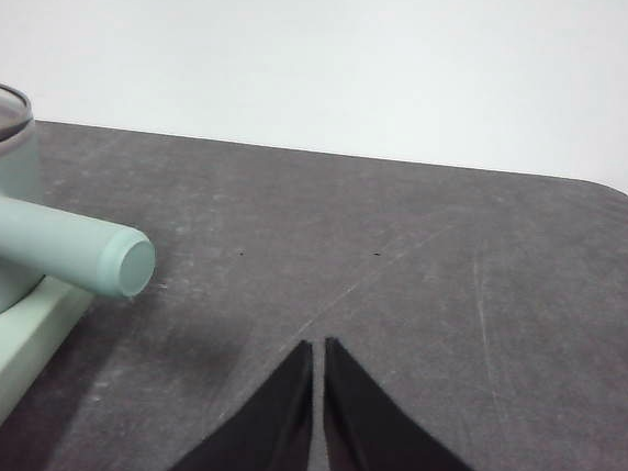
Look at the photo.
Input: Depth estimate for the spot at pixel (19, 336), please. Answer in a sentence.
Output: The spot at pixel (19, 336) has a depth from the camera of 0.242 m.
Input: Depth estimate for the spot at pixel (529, 351), please. Answer in a sentence.
Output: In this image, the depth of the spot at pixel (529, 351) is roughly 0.365 m.
Input: Based on this photo, what's the distance between the spot at pixel (114, 12) and the spot at pixel (19, 336)? Answer in a sentence.
Output: The real-world distance between the spot at pixel (114, 12) and the spot at pixel (19, 336) is approximately 0.542 m.
Input: Tell me how far into the scene the spot at pixel (114, 12) sits, measured from the camera. Answer in a sentence.
Output: The spot at pixel (114, 12) has a depth from the camera of 0.649 m.
Input: The spot at pixel (280, 81) — depth? Answer in a sentence.
Output: From the lens, the spot at pixel (280, 81) is about 0.680 m away.
Input: Which one is closer to the lens, the spot at pixel (276, 249) or the spot at pixel (503, 49), in this image? Answer in a sentence.
Output: Measured from the camera, the closer of the spot at pixel (276, 249) and the spot at pixel (503, 49) is the spot at pixel (276, 249).
Input: Determine whether the spot at pixel (627, 387) is positioned at a distance of less than 0.63 m from the camera. Reply YES or NO.
Output: YES
